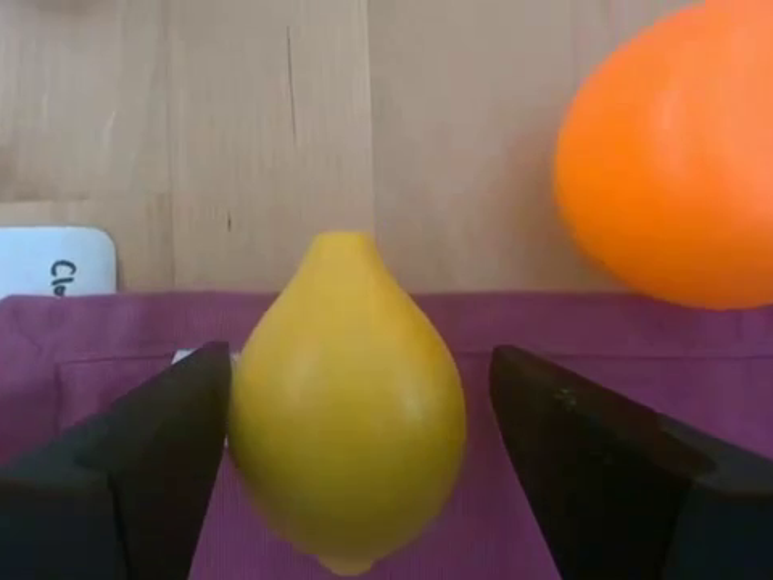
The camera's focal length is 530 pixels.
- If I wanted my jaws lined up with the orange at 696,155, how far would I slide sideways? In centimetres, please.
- Right: 4.7 cm.
